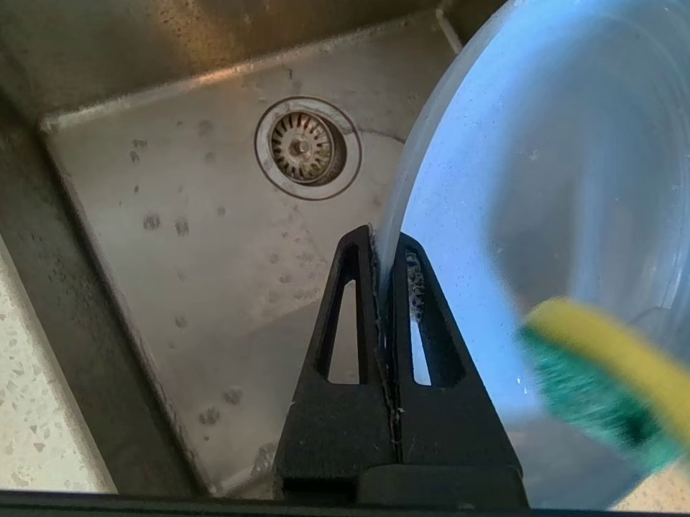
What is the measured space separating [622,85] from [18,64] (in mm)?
400

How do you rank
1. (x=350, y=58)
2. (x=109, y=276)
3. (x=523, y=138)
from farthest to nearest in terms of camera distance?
(x=350, y=58) → (x=109, y=276) → (x=523, y=138)

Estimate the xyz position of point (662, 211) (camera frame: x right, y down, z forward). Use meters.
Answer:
(0.132, -0.020, 0.201)

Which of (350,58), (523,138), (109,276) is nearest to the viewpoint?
(523,138)

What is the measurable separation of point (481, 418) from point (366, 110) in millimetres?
512

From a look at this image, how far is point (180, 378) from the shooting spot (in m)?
0.419

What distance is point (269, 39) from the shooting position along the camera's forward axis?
47.7 cm

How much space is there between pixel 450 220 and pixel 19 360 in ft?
0.631

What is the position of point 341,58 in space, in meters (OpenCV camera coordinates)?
(-0.004, -0.232, 0.549)

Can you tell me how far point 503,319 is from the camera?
0.574 feet

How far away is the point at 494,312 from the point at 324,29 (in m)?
0.443

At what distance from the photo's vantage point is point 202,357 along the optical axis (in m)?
0.431

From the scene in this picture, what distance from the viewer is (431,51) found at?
60.1 cm

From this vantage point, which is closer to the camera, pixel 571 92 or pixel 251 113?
pixel 571 92

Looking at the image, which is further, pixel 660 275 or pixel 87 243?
pixel 87 243

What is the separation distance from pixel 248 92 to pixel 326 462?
0.487m

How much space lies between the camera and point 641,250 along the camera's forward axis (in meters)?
0.202

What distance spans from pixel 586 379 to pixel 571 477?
0.060 m

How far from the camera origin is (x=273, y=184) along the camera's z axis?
49.5cm

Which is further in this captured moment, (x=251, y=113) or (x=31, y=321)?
(x=251, y=113)

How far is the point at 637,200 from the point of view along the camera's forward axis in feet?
0.643

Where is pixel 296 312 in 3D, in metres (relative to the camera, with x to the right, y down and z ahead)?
(-0.049, 0.055, 0.474)

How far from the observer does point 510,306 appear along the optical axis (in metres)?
0.176
